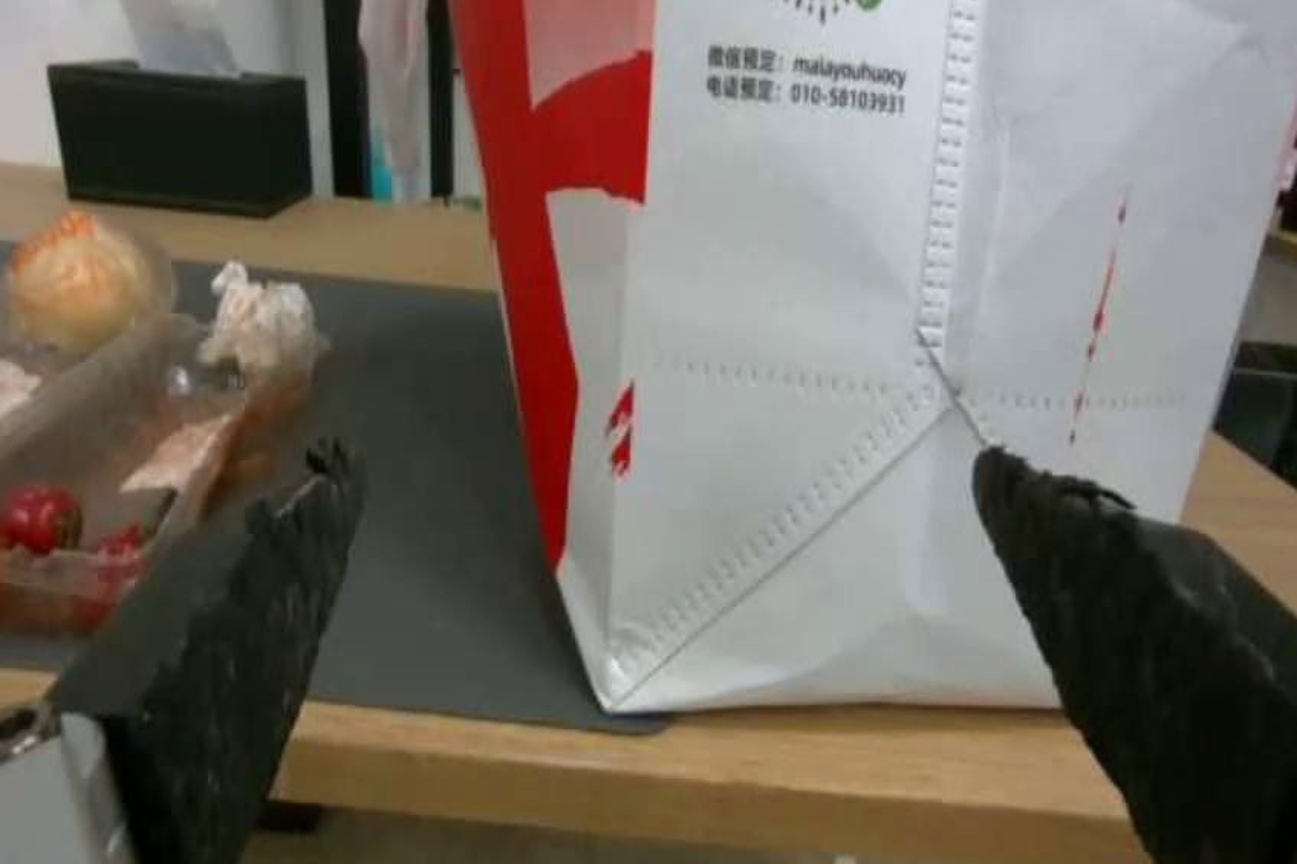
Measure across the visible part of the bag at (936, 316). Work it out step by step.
True span ≈ 25.0 cm
Edge pixels: (507, 316), (1239, 316)
Span in the image = 1239 - 507 = 732 px
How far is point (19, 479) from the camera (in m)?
0.308
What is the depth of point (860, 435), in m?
0.236
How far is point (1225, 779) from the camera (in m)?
0.079
